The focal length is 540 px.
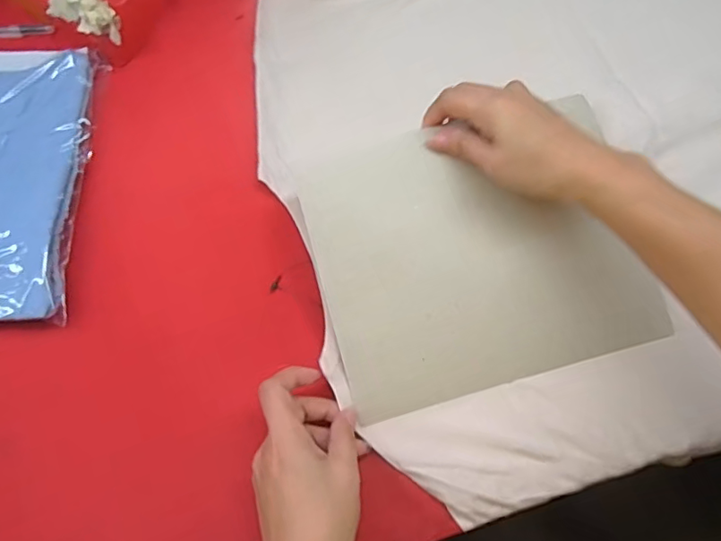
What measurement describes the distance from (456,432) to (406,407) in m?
0.040

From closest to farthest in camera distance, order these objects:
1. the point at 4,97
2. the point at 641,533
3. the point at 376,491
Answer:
the point at 376,491 < the point at 4,97 < the point at 641,533

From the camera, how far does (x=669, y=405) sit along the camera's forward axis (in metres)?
0.430

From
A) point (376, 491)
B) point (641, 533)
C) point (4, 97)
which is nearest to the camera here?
point (376, 491)

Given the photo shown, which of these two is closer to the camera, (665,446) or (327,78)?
(665,446)

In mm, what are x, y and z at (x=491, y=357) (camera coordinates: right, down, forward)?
(96, 64, 424)

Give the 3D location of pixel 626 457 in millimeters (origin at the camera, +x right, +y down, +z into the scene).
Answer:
(188, 132, 419)

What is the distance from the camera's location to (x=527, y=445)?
41.6 centimetres

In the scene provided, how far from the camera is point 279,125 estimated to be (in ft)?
1.526

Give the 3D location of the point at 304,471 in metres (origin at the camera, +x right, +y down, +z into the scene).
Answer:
(-0.035, 0.121, 0.341)

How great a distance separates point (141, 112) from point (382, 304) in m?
0.277

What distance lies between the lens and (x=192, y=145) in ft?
1.525

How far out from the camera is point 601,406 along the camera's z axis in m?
0.424

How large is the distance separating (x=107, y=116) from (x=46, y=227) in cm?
11.4

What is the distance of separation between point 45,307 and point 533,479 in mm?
382

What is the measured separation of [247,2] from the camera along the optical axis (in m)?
0.499

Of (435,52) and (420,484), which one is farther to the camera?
(435,52)

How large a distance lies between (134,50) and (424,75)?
275mm

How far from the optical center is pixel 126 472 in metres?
0.423

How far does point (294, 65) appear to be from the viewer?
481mm

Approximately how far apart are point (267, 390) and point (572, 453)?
0.227 m

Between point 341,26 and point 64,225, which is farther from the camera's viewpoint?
point 341,26

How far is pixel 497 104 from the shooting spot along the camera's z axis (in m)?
0.366
